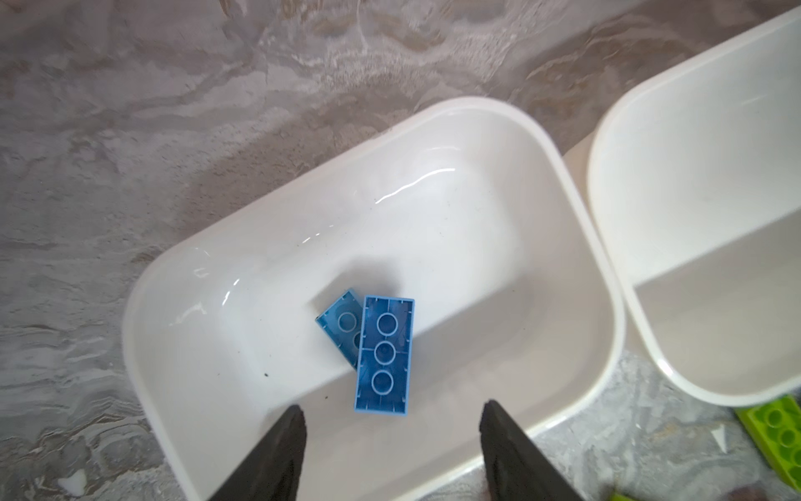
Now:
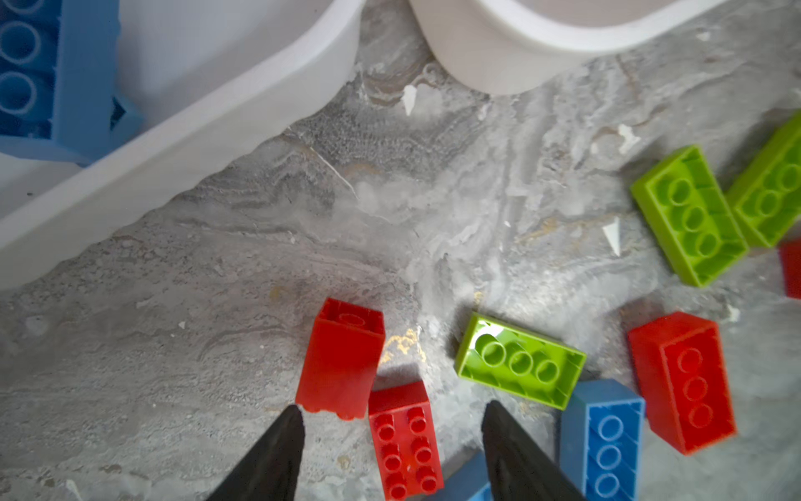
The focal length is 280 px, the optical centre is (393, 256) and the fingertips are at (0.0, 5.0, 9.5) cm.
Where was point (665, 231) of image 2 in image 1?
[762, 441]
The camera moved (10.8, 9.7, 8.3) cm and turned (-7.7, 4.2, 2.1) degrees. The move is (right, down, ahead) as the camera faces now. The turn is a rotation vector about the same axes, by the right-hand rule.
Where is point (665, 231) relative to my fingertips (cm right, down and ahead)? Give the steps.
Match in image 1: (762, 441)
Lens distortion: small, but non-square pixels can throw off triangulation
Estimated depth ~ 14.4 cm
Right of the camera = (x - centre x) * depth / focal length = (665 - 393) * 14.4 / 280 = 14.0 cm
Down from the camera = (y - centre y) * depth / focal length = (231 - 256) * 14.4 / 280 = -1.3 cm
Offset = (right, down, depth) - fingertips = (14.0, -1.3, 14.4) - (0.0, 5.0, 9.5) = (14.0, -6.3, 4.9) cm
Between the fingers? no
